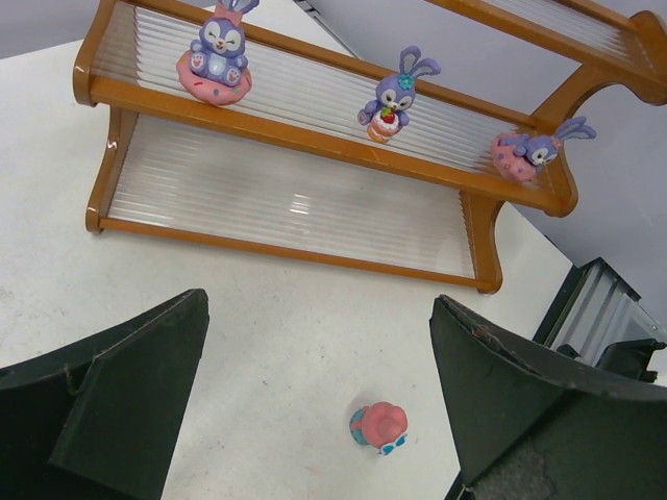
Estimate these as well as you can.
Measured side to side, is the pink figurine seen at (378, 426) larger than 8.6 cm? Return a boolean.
False
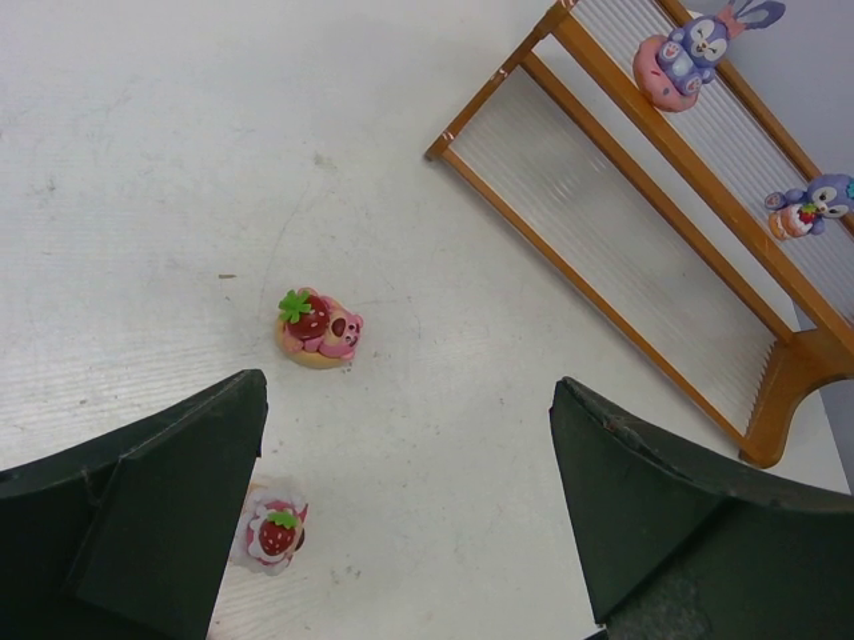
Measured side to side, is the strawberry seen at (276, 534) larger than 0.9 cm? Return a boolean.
True
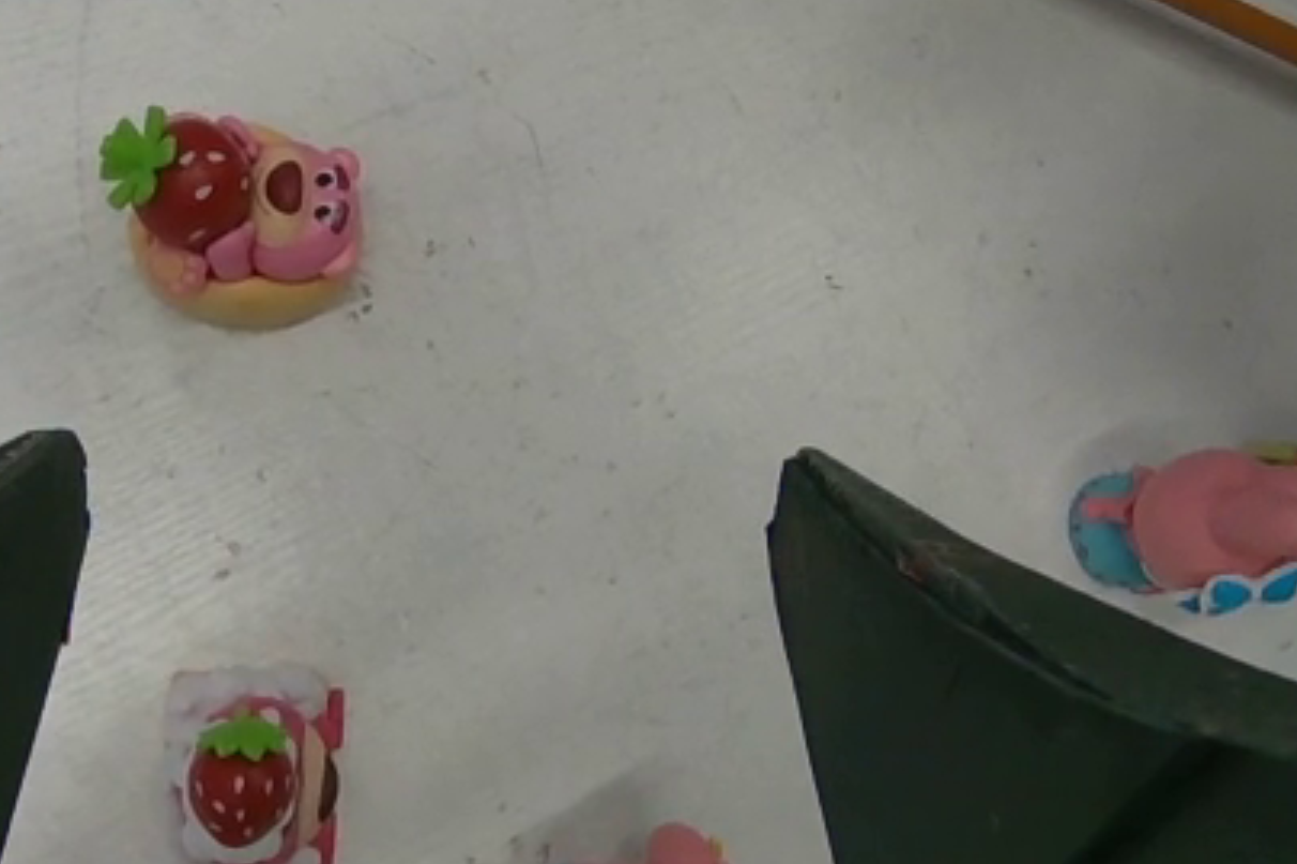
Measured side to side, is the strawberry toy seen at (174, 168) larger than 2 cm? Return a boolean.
True
